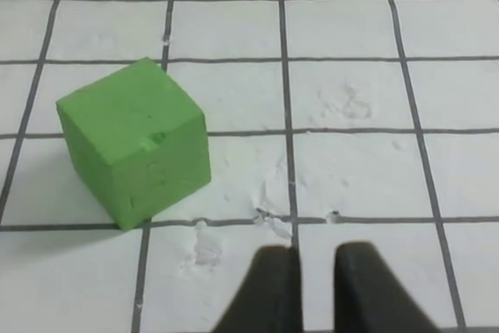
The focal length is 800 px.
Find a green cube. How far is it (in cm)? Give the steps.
Location: (135, 151)
Edge pixels: (101, 78), (176, 203)
Apparent span = √((176 − 101)² + (203 − 78)²) = 146 px
True span ≈ 4.8 cm
Distance = focal length × true span / apparent span = 800 × 4.8 / 146 = 26.3 cm
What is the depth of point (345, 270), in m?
0.10
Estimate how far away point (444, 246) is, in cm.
25.8
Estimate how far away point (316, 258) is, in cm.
25.4
